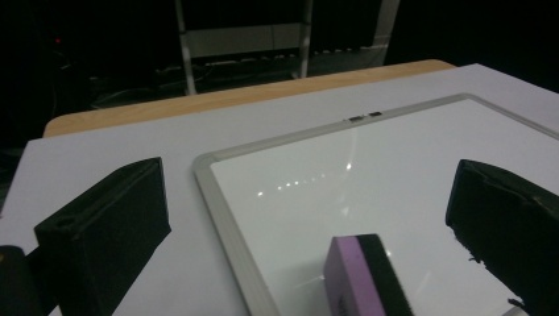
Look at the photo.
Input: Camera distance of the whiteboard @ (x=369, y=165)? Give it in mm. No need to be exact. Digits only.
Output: 311
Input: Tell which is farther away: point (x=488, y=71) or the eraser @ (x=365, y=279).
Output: point (x=488, y=71)
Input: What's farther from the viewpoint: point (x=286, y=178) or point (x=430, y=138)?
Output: point (x=430, y=138)
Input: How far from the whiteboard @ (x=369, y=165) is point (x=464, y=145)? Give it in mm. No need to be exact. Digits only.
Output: 136
